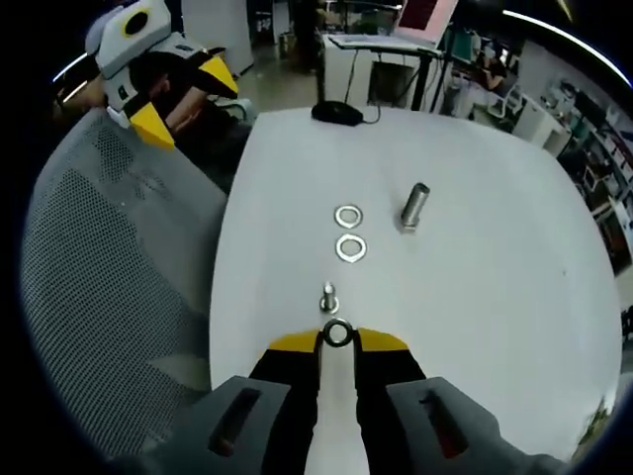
For this image, is point x=394, y=150 less than 80cm away from the camera? -> yes
What distance separates point x=255, y=123 from the camera? I need it in cm. A rough figure will do. -> 40cm
Depth-wise, which is further back, point x=325, y=143 or point x=370, y=319? -> point x=325, y=143
Estimate depth: point x=430, y=271. I need it in cm. A rough figure will do. -> 23cm
